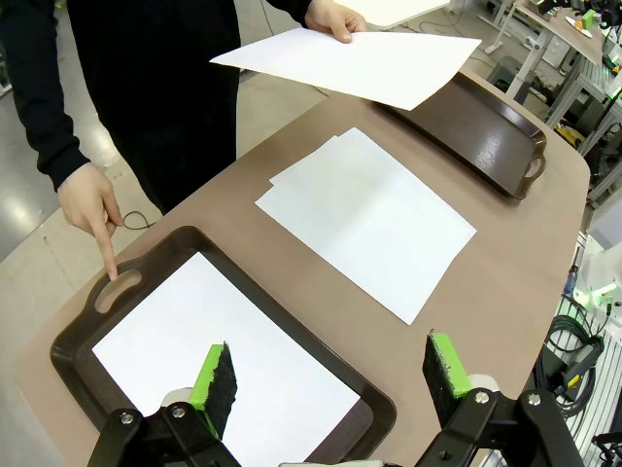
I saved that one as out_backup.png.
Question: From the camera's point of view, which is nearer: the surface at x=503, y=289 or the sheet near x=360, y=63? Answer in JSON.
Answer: {"answer": "sheet near x=360, y=63"}

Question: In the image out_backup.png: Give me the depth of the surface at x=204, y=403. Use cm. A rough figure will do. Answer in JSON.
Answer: {"answer_cm": 10}

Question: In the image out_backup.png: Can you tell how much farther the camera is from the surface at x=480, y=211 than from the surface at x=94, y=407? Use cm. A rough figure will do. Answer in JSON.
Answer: {"answer_cm": 23}

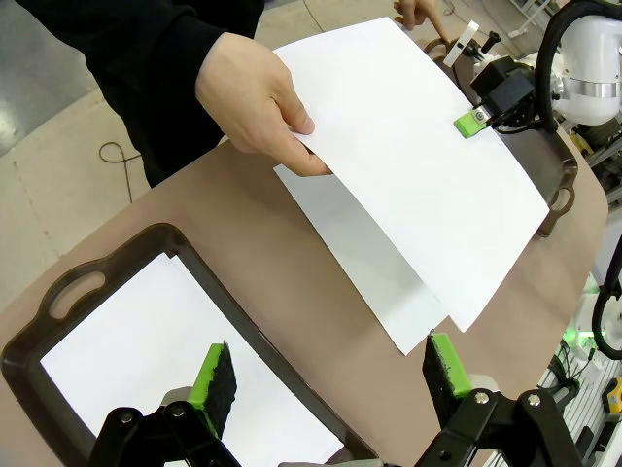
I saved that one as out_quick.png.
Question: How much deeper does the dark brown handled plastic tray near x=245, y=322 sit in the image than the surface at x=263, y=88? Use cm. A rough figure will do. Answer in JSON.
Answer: {"answer_cm": 11}

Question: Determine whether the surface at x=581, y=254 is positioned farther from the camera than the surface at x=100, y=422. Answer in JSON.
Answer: {"answer": true}

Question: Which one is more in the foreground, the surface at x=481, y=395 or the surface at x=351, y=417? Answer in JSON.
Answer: {"answer": "surface at x=481, y=395"}

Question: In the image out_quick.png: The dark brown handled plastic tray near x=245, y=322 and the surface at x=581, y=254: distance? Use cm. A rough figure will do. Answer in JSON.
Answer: {"answer_cm": 66}

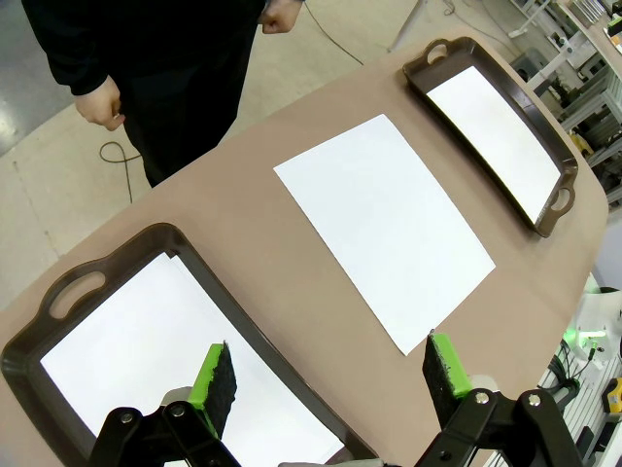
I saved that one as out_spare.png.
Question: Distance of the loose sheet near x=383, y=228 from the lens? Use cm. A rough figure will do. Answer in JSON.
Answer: {"answer_cm": 46}

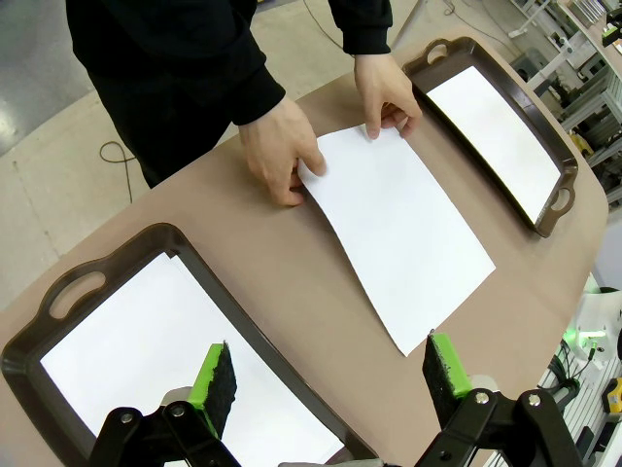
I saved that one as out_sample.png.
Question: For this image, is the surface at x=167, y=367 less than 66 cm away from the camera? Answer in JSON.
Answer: {"answer": true}

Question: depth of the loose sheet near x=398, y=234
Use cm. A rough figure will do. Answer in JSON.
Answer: {"answer_cm": 47}

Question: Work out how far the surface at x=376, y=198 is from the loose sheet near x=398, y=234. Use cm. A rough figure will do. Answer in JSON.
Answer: {"answer_cm": 6}

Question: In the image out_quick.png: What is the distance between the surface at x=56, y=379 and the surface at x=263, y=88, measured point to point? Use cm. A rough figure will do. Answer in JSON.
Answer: {"answer_cm": 38}

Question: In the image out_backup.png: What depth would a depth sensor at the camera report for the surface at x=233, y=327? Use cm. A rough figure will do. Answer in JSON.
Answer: {"answer_cm": 44}

